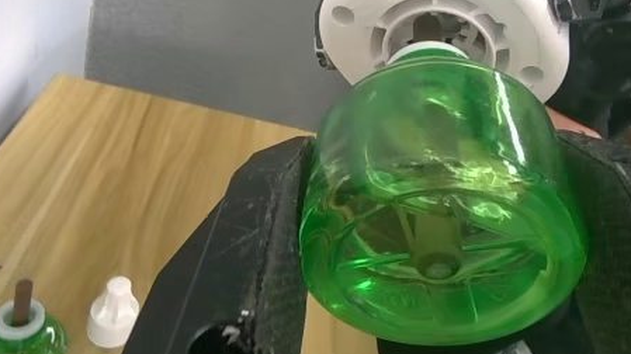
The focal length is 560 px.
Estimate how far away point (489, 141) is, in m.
0.08
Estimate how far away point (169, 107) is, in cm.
51.6
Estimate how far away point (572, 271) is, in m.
0.08
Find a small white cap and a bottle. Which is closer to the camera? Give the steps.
Small white cap: pixel (114, 312), depth ~ 30.0 cm
Bottle: pixel (433, 195), depth ~ 7.6 cm
Depths: 7.6 < 30.0
Closer: bottle
